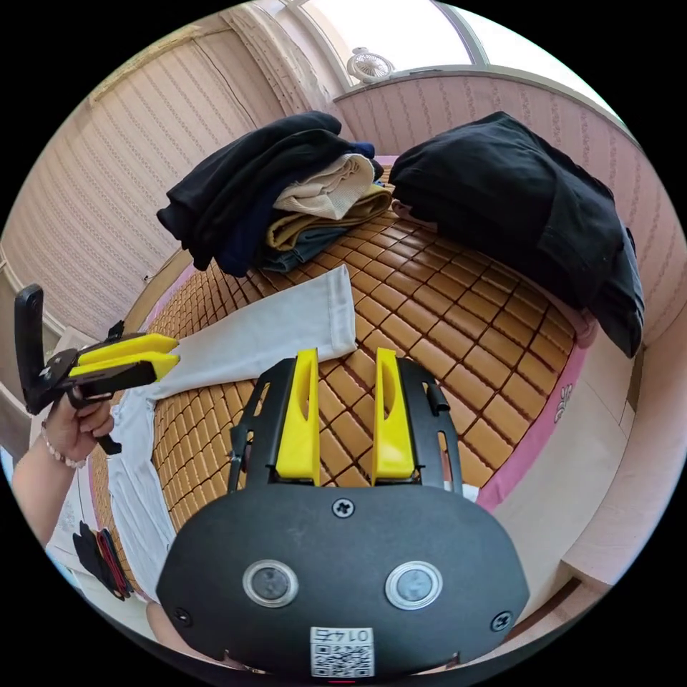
Input: Estimate how far from the lens the spot at pixel x=348, y=351 is. [m]
Output: 0.177
Input: Which is further into the scene, the spot at pixel x=364, y=209 or the spot at pixel x=276, y=340?
Output: spot at pixel x=364, y=209
Input: How far off is the spot at pixel x=283, y=295 from whoever took this picture in m?
Output: 0.239
